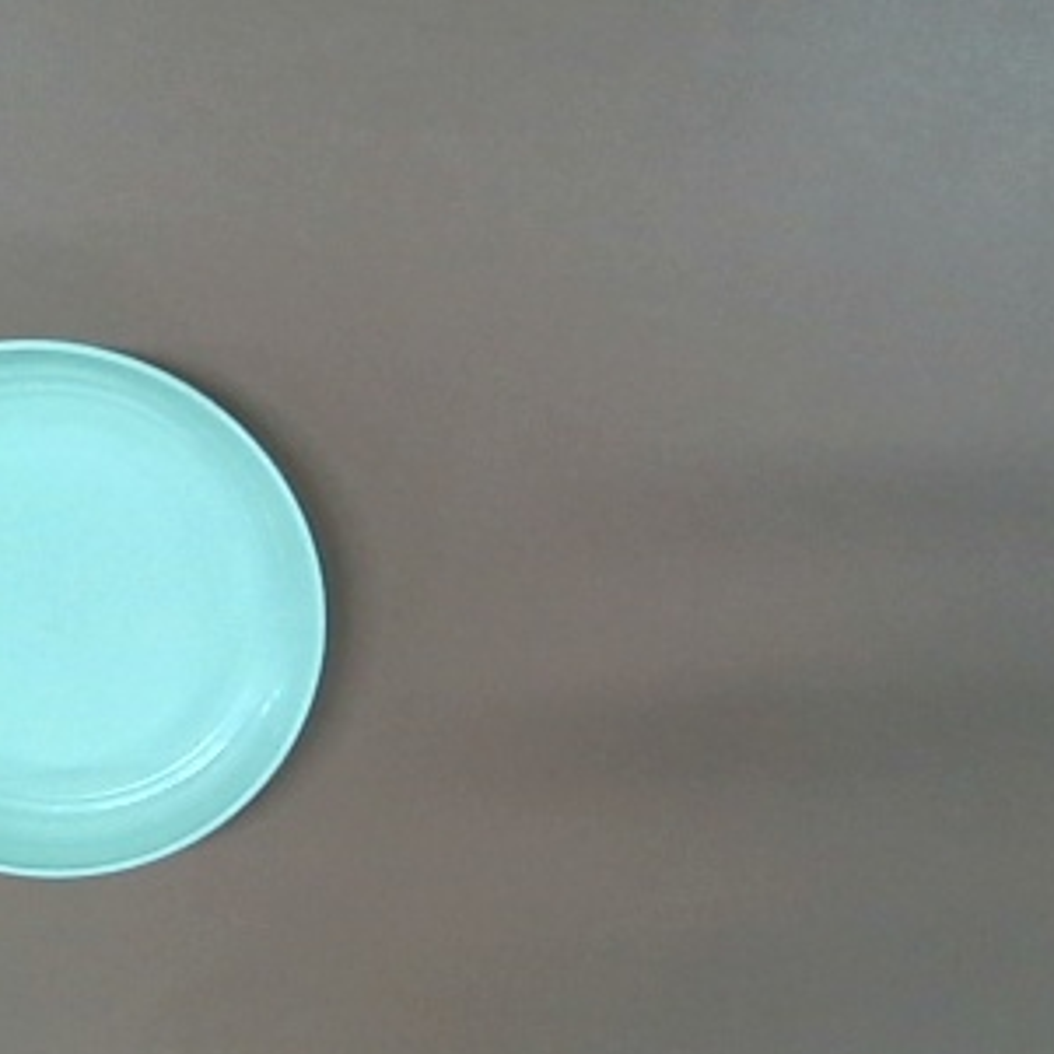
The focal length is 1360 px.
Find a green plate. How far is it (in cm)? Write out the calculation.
Pixel: (43, 611)
Edge pixels: (43, 341), (43, 877)
Apparent size = 877 - 341 = 536 px
Real size ≈ 19.9 cm
Depth = focal length × real size / apparent size = 1360 × 19.9 / 536 = 50.5 cm
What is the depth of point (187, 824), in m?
0.51
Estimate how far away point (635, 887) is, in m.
0.54
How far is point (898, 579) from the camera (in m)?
0.51
